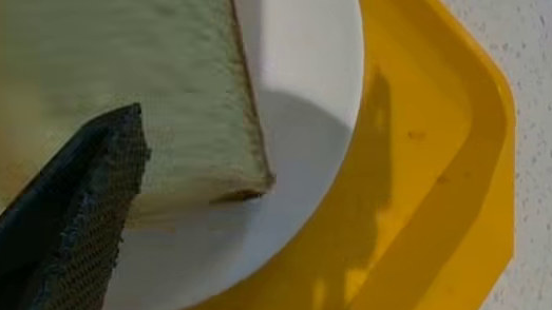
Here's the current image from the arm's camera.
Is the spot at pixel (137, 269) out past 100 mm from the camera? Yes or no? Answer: Yes
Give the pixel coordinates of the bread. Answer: (88, 62)
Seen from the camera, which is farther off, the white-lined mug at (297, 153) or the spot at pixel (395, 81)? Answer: I don't see a white-lined mug.
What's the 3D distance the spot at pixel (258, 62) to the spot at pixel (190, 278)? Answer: About 86 mm
